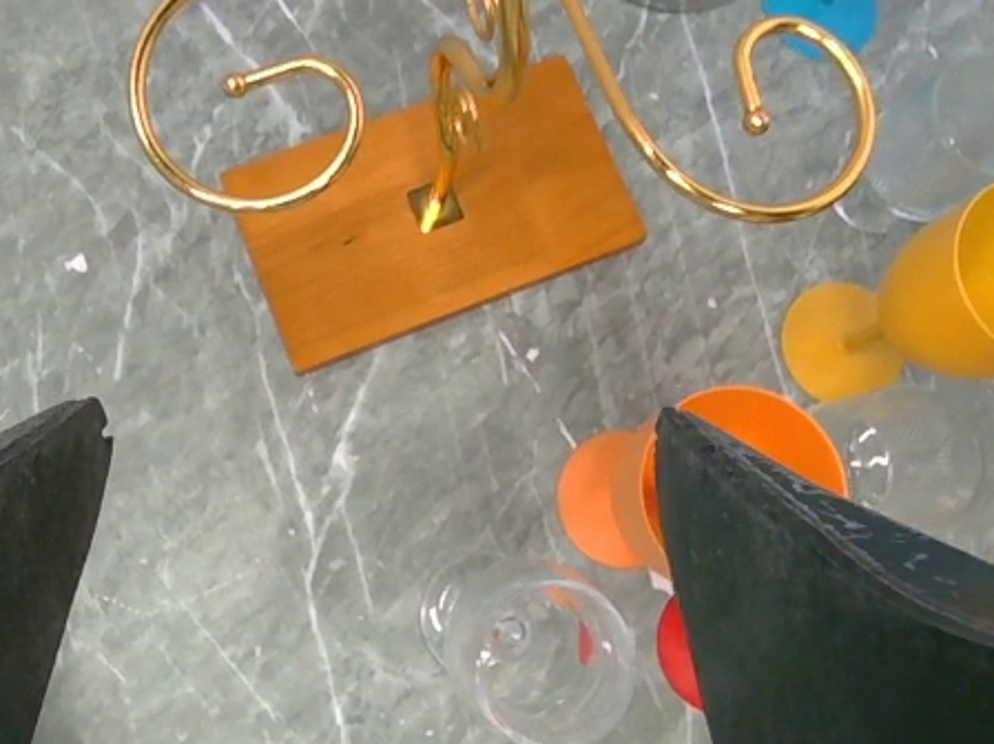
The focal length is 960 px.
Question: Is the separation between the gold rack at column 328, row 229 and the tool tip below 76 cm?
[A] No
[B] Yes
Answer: B

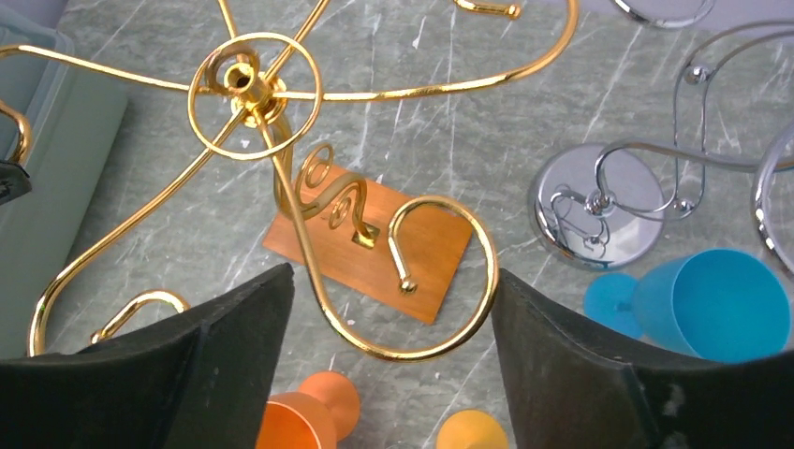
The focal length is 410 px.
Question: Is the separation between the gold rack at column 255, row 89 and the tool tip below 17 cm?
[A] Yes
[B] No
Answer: A

